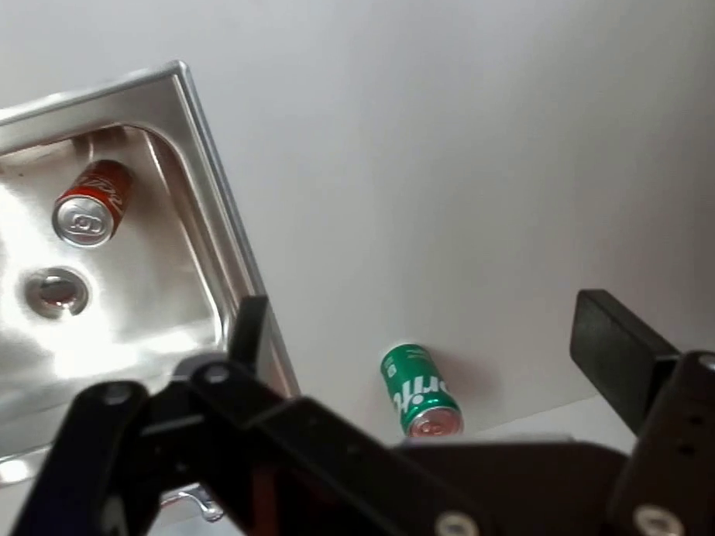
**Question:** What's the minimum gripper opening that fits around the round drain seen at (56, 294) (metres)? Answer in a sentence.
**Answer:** The breadth of the round drain seen at (56, 294) is about 0.068 m.

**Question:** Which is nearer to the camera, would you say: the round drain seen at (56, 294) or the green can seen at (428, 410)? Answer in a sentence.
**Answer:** Of the green can seen at (428, 410) and the round drain seen at (56, 294), the one nearer the lens is the green can.

